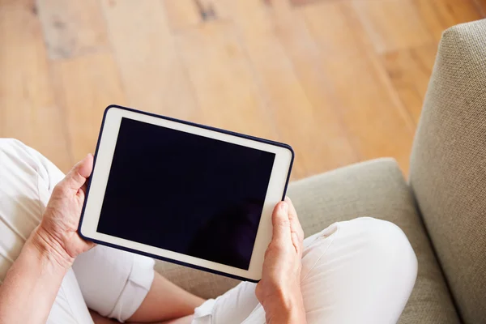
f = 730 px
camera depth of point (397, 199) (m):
1.123
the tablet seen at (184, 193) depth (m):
0.942
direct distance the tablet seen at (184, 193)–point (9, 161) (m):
0.240
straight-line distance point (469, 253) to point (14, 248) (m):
0.605
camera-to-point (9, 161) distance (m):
0.970
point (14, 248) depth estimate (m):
0.944
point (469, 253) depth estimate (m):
0.996
